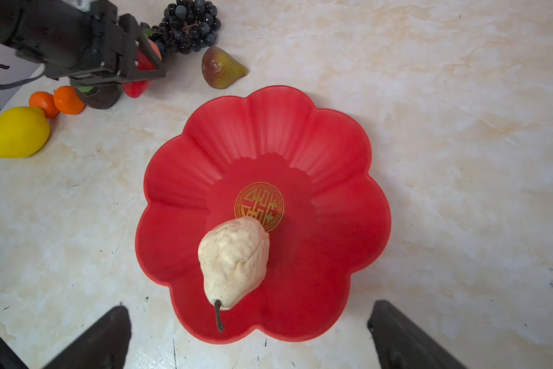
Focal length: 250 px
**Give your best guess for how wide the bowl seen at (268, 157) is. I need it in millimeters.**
Close to 246 millimeters.

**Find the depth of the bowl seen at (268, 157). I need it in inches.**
Looks like 12.7 inches.

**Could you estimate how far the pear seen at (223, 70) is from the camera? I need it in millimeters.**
Estimated at 356 millimeters.

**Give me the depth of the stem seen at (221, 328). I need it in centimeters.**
Roughly 18.4 centimeters from the viewpoint.

